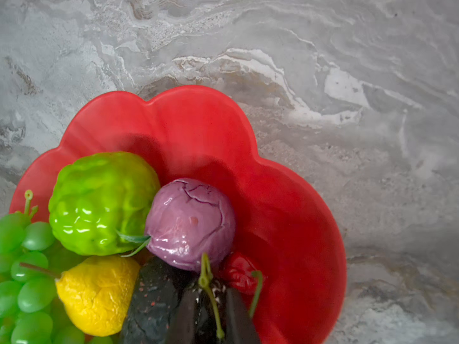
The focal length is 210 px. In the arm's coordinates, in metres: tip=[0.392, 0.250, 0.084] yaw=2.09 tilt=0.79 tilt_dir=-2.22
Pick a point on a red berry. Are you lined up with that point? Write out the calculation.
Red berry: pixel (240, 272)
Where the gripper would land if it went straight down: (206, 301)
Offset right in the image ~ 0.008 m
Offset up in the image ~ 0.007 m
Image right, in the arm's axes = (cos(yaw), sin(yaw)) = (cos(2.09), sin(2.09)) = (-0.496, 0.868)
Image up, in the arm's axes = (-sin(yaw), cos(yaw)) = (-0.868, -0.496)
Move = offset right * image right + offset up * image up = 0.008 * (-0.496, 0.868) + 0.007 * (-0.868, -0.496) = (-0.010, 0.003) m
New position = tip + move = (0.392, 0.250) + (-0.010, 0.003) = (0.382, 0.253) m
Distance to move = sqrt((-0.010)**2 + 0.003**2) = 0.010 m
Lined up (within 0.02 m)? 0.010 < 0.02, so yes
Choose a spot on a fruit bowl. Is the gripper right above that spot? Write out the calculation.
Fruit bowl: pixel (281, 204)
Where the gripper would land if it went straight down: (206, 301)
Offset right in the image ~ 0.033 m
Offset up in the image ~ 0.042 m
Image right, in the arm's axes = (cos(yaw), sin(yaw)) = (cos(2.09), sin(2.09)) = (-0.496, 0.868)
Image up, in the arm's axes = (-sin(yaw), cos(yaw)) = (-0.868, -0.496)
Move = offset right * image right + offset up * image up = 0.033 * (-0.496, 0.868) + 0.042 * (-0.868, -0.496) = (-0.053, 0.008) m
New position = tip + move = (0.392, 0.250) + (-0.053, 0.008) = (0.339, 0.258) m
Distance to move = sqrt((-0.053)**2 + 0.008**2) = 0.054 m
Lined up (within 0.02 m)? 0.054 >= 0.02, so no
